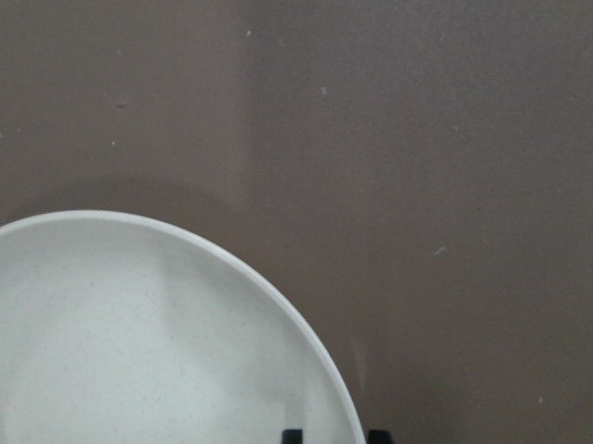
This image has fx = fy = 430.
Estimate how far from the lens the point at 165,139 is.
Around 18.0 cm
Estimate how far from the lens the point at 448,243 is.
Around 16.4 cm
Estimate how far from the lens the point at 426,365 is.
Around 16.7 cm
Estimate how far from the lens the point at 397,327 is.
Around 16.8 cm
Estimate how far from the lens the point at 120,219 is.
Around 16.9 cm
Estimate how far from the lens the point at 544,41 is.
Around 15.5 cm
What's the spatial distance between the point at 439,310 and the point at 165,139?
Around 13.1 cm
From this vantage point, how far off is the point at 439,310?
Around 16.5 cm
